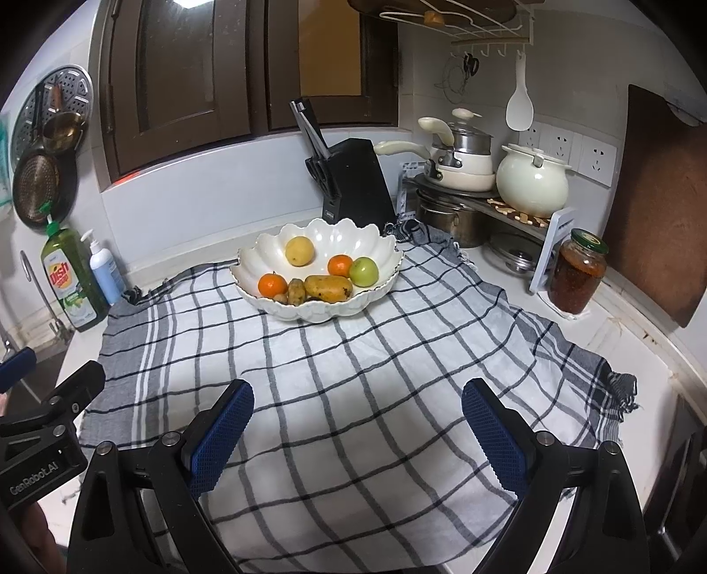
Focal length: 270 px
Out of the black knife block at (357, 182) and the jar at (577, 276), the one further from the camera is the black knife block.
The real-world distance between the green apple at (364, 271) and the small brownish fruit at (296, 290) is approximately 11.2 cm.
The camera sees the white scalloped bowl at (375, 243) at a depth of 50.8 cm.
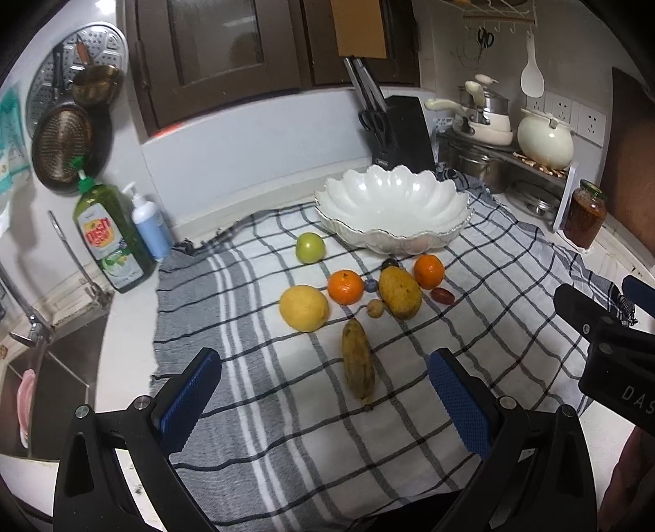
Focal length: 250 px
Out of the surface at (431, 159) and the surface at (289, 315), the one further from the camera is the surface at (431, 159).
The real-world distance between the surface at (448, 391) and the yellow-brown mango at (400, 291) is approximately 21.9 cm.
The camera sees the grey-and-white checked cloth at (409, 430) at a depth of 20.3 cm.
